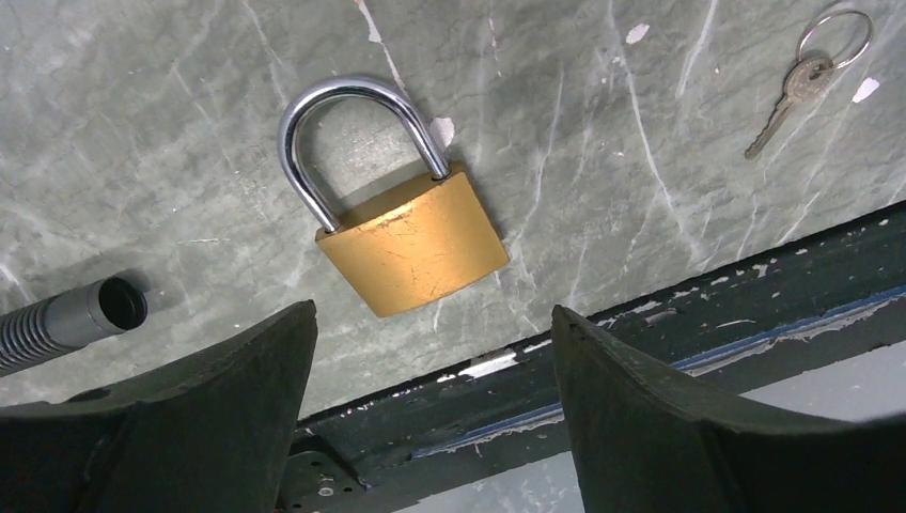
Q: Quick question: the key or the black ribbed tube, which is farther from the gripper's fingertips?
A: the key
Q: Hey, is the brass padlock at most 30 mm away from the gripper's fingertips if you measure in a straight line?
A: no
